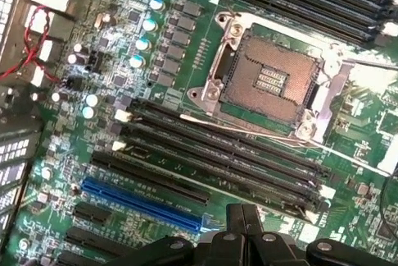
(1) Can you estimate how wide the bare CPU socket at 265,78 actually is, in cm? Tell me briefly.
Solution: 5.8 centimeters
